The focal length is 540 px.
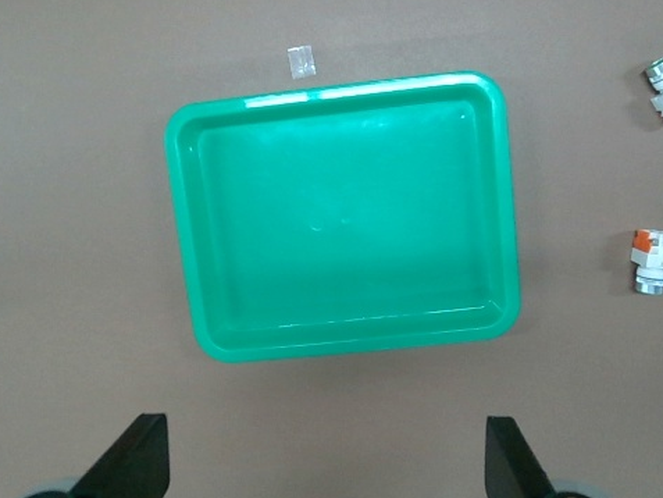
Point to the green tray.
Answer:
(185,234)

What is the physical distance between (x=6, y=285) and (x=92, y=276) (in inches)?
3.97

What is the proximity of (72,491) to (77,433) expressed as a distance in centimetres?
60.9

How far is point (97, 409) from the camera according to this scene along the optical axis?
646 millimetres

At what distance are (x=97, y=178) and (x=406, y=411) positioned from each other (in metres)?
0.422

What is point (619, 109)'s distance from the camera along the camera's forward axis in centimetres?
51.6

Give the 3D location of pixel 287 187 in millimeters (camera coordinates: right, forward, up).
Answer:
(-46, 564, 65)

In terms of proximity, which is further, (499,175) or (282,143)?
(282,143)

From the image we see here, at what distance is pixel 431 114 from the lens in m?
0.533

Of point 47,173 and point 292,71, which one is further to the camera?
point 47,173

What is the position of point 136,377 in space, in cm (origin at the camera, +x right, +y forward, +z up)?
(-22.1, 63.2, -14.6)

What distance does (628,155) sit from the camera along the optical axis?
1.723 ft

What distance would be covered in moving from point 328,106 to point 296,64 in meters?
0.054

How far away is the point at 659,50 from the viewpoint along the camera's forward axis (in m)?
0.500

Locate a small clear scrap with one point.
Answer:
(302, 60)

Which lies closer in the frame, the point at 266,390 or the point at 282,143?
the point at 282,143

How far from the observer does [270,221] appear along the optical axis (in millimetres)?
574

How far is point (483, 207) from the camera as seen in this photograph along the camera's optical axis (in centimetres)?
54.8

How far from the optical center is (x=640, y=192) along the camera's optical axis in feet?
1.748
